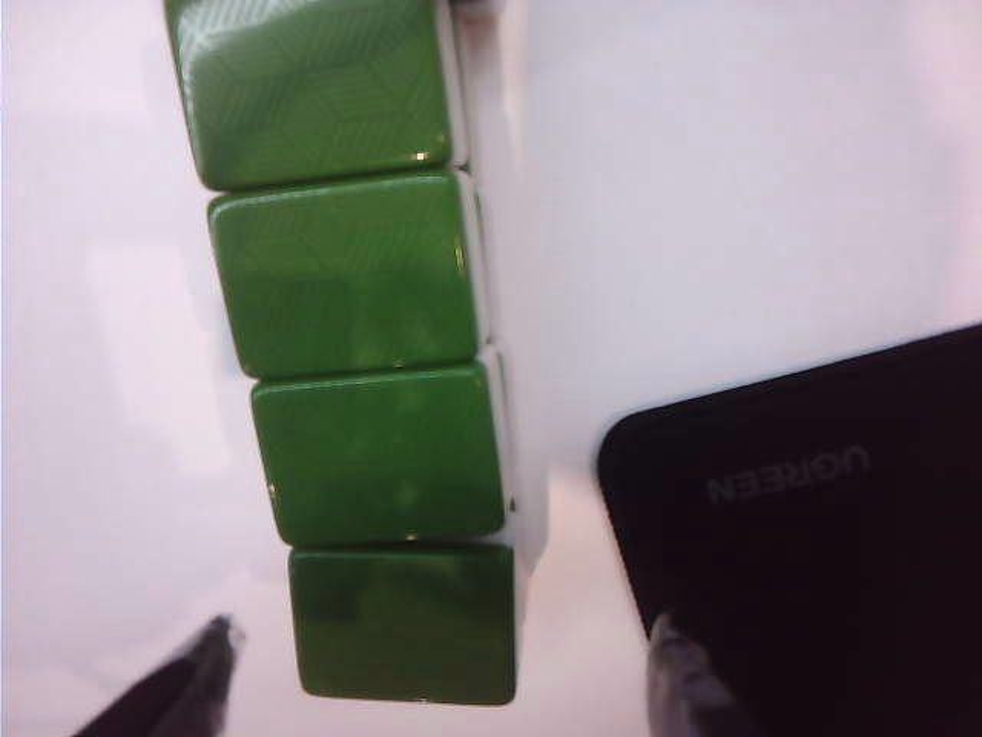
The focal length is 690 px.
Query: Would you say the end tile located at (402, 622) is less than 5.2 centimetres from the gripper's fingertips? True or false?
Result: true
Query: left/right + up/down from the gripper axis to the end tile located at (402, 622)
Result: left: 1.0 centimetres; down: 2.7 centimetres
